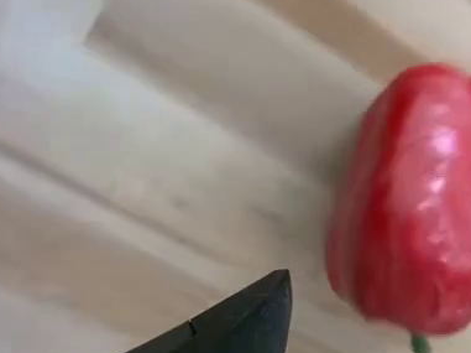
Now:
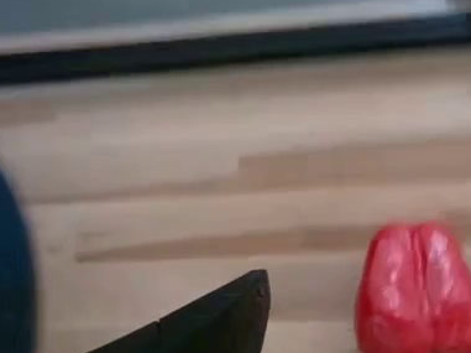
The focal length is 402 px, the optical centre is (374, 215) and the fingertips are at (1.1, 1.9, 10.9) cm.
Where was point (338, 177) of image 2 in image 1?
out of view
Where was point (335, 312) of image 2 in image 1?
[276, 143]
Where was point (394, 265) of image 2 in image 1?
[442, 158]
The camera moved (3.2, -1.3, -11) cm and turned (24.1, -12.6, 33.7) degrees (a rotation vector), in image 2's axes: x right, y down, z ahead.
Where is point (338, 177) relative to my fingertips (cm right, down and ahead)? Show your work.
Same point in image 1: out of view, so can't triangulate
Depth by eye ≈ 28.4 cm
Right of the camera = (x - centre x) * depth / focal length = (338 - 374) * 28.4 / 402 = -2.5 cm
Down from the camera = (y - centre y) * depth / focal length = (177 - 215) * 28.4 / 402 = -2.7 cm
From the fingertips = (right, down, depth) - fingertips = (-2.5, -2.7, 28.4) - (1.1, 1.9, 10.9) = (-3.6, -4.6, 17.5) cm
Between the fingers? no
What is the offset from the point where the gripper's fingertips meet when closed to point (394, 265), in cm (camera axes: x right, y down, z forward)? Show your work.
Same point in image 1: (442, 158)
Lens distortion: small
Corrected for the turn = (442, 158) rotated by (-24.1, 12.6, -33.7) degrees = (539, 264)
Parallax in x = 539 - 394 = 145 px
Pixels from centre = 539 - 374 = 165 px
Depth = (focal length * move right - pixels from centre * move ahead) / parallax = (402 * 3.2 - 165 * (-11)) / 145 = (1286.4 - (-1815)) / 145 = 3101.4 / 145 = 21.4 cm
Right of the camera = (x - centre x) * depth / focal length = (394 - 374) * 21.4 / 402 = 1.1 cm
Down from the camera = (y - centre y) * depth / focal length = (265 - 215) * 21.4 / 402 = 2.7 cm
From the fingertips = (right, down, depth) - fingertips = (1.1, 2.7, 21.4) - (1.1, 1.9, 10.9) = (0.0, 0.8, 10.5) cm
Between the fingers? no
